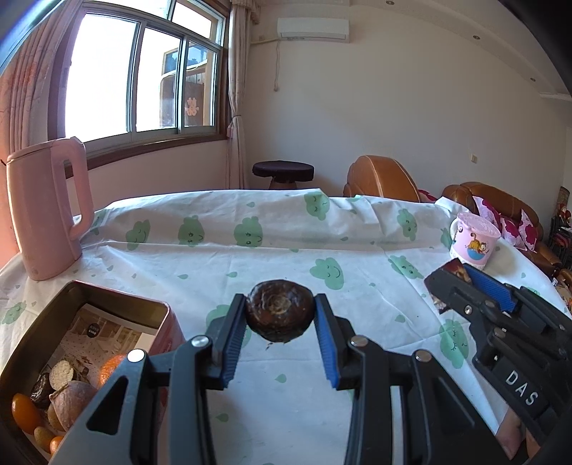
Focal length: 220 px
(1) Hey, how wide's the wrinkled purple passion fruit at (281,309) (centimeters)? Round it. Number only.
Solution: 3
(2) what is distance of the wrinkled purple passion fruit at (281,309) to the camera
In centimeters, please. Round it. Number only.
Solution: 10
